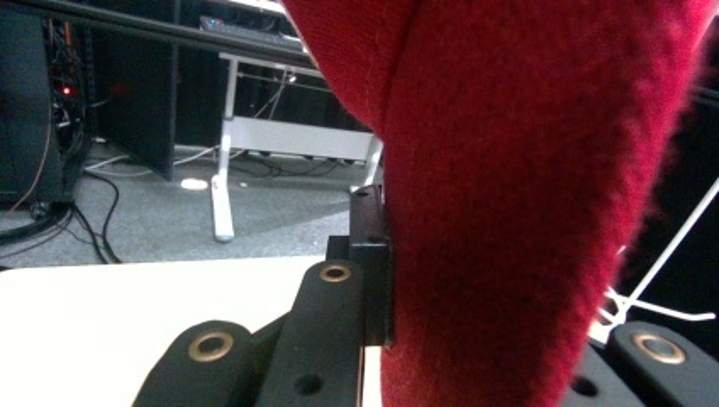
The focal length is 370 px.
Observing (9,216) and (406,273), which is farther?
(9,216)

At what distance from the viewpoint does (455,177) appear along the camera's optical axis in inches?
2.40

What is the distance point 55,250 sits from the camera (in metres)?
1.174

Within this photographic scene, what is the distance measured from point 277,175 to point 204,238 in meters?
0.668

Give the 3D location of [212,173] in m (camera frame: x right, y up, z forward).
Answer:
(-0.732, 0.150, 1.832)

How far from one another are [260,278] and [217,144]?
1.644m

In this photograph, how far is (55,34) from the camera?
1.385m

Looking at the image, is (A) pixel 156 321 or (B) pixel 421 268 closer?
(B) pixel 421 268

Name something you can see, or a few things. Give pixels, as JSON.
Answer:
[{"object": "red fabric", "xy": [528, 170]}]

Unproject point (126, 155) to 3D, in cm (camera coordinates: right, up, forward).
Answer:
(-112.4, 23.5, 176.1)

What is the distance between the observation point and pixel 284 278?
0.496 metres

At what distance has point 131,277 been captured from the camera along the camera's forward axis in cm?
42.9

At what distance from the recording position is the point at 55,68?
4.566ft

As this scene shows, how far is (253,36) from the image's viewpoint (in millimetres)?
1283

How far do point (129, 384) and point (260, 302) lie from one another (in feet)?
0.507

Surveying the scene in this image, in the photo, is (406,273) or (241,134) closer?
(406,273)

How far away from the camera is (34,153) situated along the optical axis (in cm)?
117.8

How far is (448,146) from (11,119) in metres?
1.533
